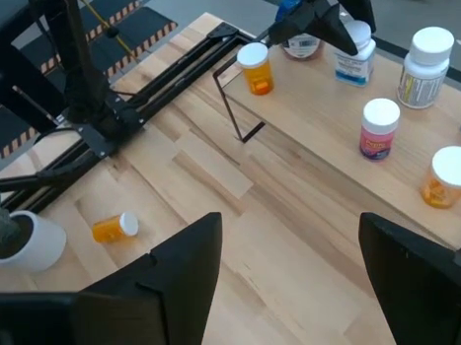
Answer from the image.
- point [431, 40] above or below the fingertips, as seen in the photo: Above
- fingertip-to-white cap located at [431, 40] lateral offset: Right 17.6 centimetres
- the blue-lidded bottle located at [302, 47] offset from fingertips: Right 4.9 centimetres / up 5.8 centimetres / forward 42.9 centimetres
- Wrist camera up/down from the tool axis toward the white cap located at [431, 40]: Up
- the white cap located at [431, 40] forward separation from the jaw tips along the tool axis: 28.5 centimetres
